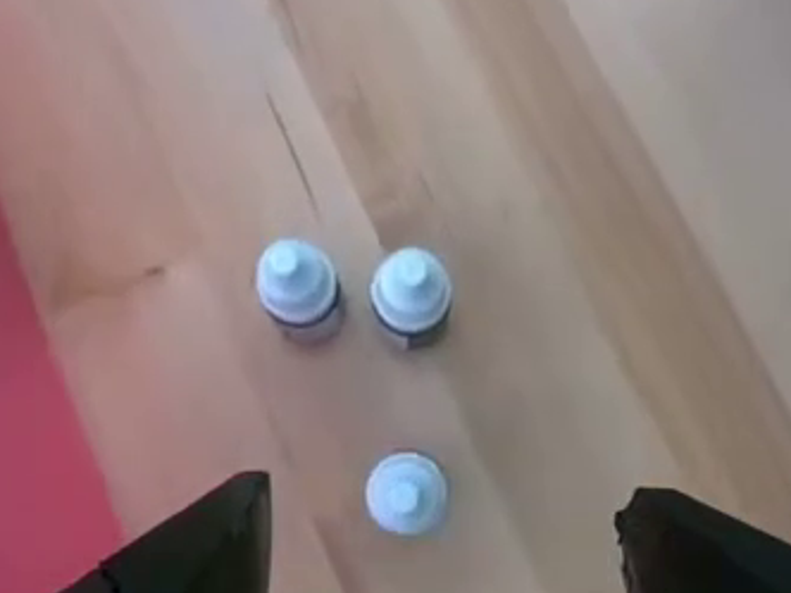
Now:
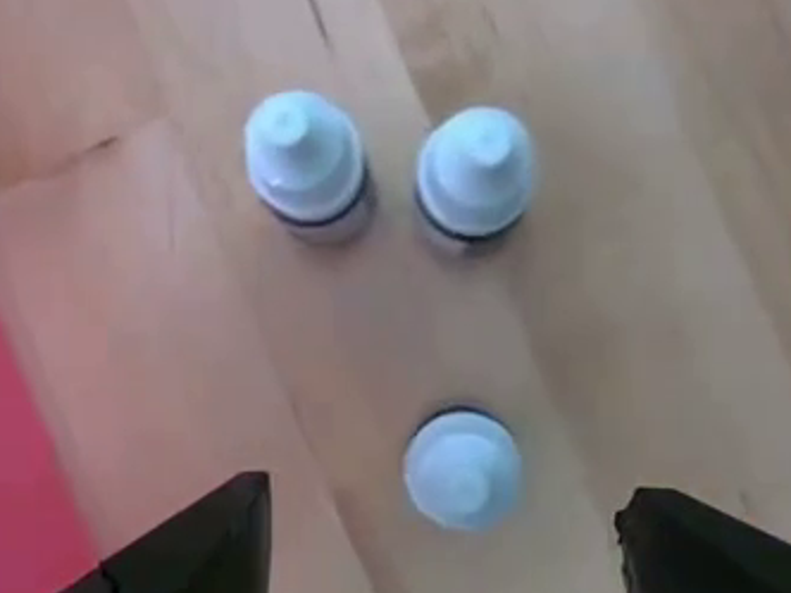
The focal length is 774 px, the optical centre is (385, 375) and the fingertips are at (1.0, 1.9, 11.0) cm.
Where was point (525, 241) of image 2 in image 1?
[453, 336]
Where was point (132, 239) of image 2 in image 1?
[170, 339]
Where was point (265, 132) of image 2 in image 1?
[269, 266]
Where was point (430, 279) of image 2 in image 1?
[384, 363]
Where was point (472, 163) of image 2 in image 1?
[404, 284]
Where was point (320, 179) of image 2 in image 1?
[306, 296]
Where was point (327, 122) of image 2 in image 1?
[311, 259]
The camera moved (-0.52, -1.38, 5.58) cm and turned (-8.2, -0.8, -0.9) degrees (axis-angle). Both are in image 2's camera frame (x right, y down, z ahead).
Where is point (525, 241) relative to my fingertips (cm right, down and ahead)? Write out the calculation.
In image 1: (453, 336)
Lens distortion: small
Without the rotation = (453, 336) rotated by (8.2, 0.8, 0.9) degrees = (467, 224)
Shift in x = 467 - 525 = -58 px
Pixels from centre = 467 - 385 = 82 px
Depth = (focal length × move right - pixels from centre × move ahead) / shift = (774 × (-0.52) - 82 × 5.58) / (-58) = (-402.48 - 457.56) / (-58) = -860.04 / (-58) = 14.8 cm
Right of the camera = (x - centre x) × depth / focal length = (525 - 385) × 14.8 / 774 = 2.7 cm
Down from the camera = (y - centre y) × depth / focal length = (241 - 375) × 14.8 / 774 = -2.6 cm
Offset = (right, down, depth) - fingertips = (2.7, -2.6, 14.8) - (1.0, 1.9, 11.0) = (1.7, -4.5, 3.8) cm
Would the fingertips close on that exact spot? no
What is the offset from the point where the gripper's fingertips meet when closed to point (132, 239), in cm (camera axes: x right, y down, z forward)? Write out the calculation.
In image 1: (170, 339)
Lens distortion: small
Without the rotation = (170, 339) rotated by (8.2, 0.8, 0.9) degrees = (179, 223)
Shift in x = 179 - 132 = 47 px
Pixels from centre = 179 - 385 = -206 px
Depth = (focal length × move right - pixels from centre × move ahead) / shift = (774 × (-0.52) - (-206) × 5.58) / 47 = (-402.48 - (-1149.48)) / 47 = 747 / 47 = 15.9 cm
Right of the camera = (x - centre x) × depth / focal length = (132 - 385) × 15.9 / 774 = -5.2 cm
Down from the camera = (y - centre y) × depth / focal length = (239 - 375) × 15.9 / 774 = -2.8 cm
Offset = (right, down, depth) - fingertips = (-5.2, -2.8, 15.9) - (1.0, 1.9, 11.0) = (-6.2, -4.7, 4.9) cm
Would the fingertips close on that exact spot? no
